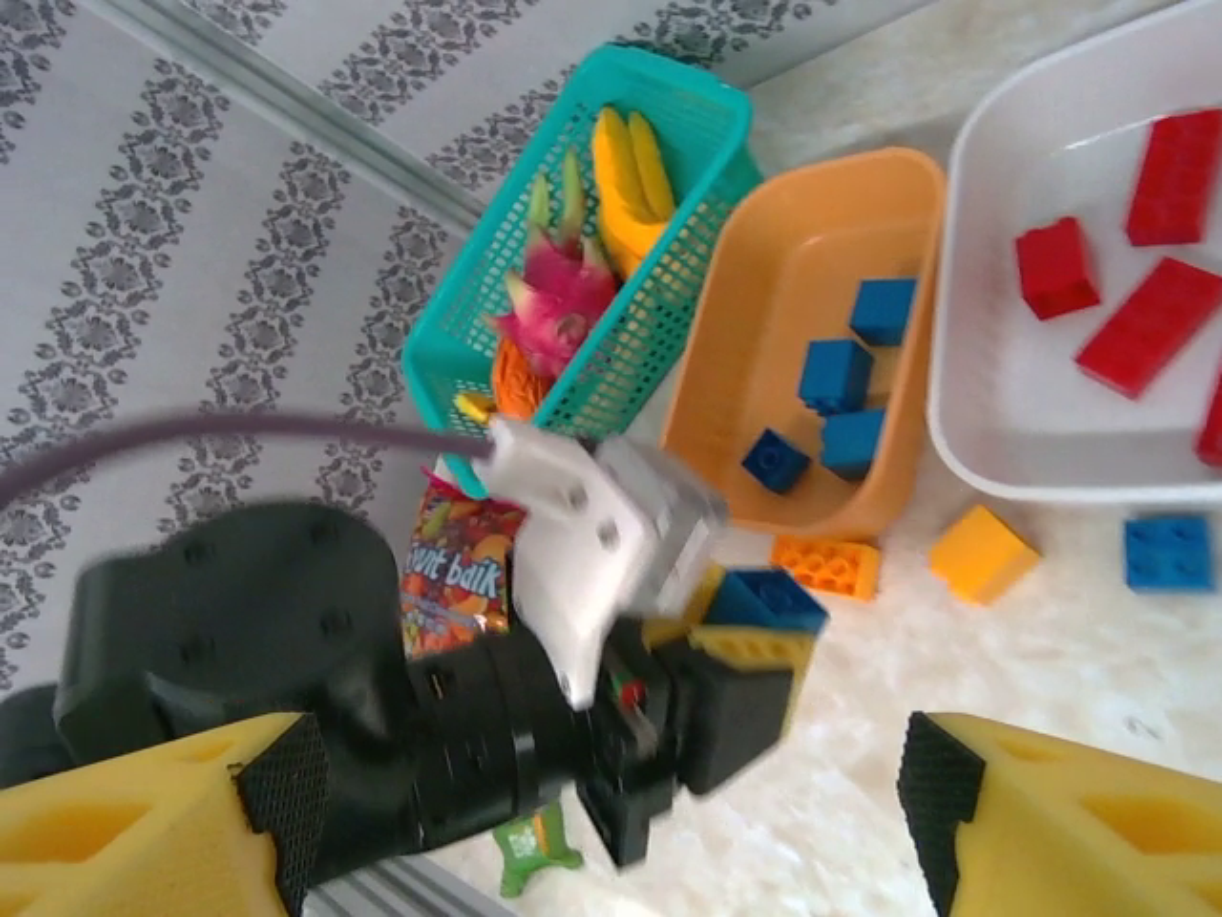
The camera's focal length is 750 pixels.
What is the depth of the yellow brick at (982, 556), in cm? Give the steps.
Real size ≈ 4.1 cm
Opposite edges: (950, 589), (1010, 530)
Size in pixels = √((1010 − 950)² + (589 − 530)²) = 84 px
Distance from the camera = focal length × real size ÷ size in pixels = 750 × 4.1 ÷ 84 = 36.6 cm
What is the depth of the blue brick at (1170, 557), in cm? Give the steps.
Real size ≈ 3.3 cm
Opposite edges: (1170, 516), (1170, 591)
Size in pixels = 591 − 516 = 75 px
Distance from the camera = focal length × real size ÷ size in pixels = 750 × 3.3 ÷ 75 = 33.0 cm
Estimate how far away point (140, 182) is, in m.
0.698
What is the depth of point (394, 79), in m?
0.747
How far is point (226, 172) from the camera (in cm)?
75.2
